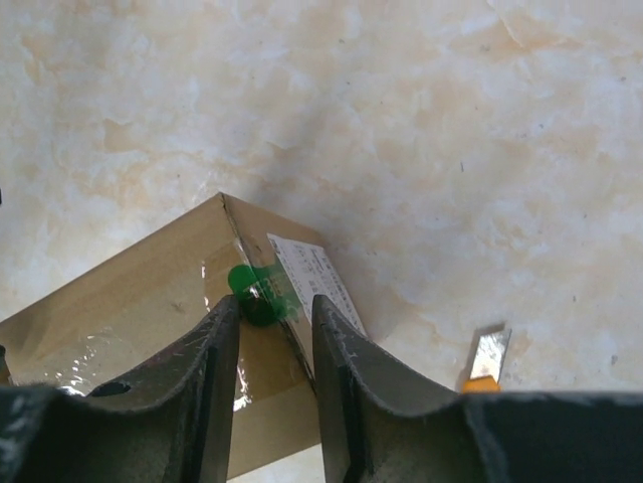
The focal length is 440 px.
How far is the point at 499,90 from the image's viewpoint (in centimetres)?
30.8

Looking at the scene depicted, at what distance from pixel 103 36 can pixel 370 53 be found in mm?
234

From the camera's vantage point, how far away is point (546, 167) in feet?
0.991

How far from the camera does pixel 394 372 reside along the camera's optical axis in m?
0.084

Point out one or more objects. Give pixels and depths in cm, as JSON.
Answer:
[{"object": "green sticker", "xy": [249, 282], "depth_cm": 14.8}]

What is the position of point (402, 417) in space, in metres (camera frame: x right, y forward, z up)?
(0.007, 0.041, -0.016)

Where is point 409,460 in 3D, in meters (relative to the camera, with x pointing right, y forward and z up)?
(0.009, 0.047, -0.023)

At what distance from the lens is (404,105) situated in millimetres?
319

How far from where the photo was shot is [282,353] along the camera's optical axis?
0.478 feet

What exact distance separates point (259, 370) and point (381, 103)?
0.237m

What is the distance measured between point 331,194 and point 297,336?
194mm

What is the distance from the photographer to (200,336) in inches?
4.00

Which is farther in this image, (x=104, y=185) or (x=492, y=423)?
(x=104, y=185)

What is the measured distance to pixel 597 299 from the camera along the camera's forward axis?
11.60 inches

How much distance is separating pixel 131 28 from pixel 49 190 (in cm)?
16.0

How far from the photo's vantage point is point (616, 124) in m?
0.295

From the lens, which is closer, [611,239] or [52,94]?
[611,239]
